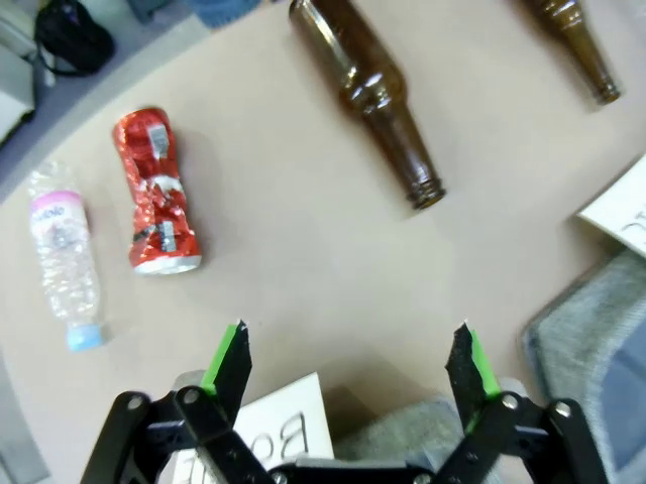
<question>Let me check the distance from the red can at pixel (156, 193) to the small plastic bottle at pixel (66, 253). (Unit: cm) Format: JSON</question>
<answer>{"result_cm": 12.4}</answer>
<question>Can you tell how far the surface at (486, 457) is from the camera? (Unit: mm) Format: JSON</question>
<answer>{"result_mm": 72}</answer>
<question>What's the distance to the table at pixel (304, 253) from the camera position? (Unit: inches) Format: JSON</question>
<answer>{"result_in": 10.6}</answer>
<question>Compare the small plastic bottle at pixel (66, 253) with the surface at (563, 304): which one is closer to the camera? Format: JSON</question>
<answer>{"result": "surface at (563, 304)"}</answer>
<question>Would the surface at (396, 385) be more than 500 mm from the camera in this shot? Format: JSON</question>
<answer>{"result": false}</answer>
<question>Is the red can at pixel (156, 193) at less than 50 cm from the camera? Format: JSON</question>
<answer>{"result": true}</answer>
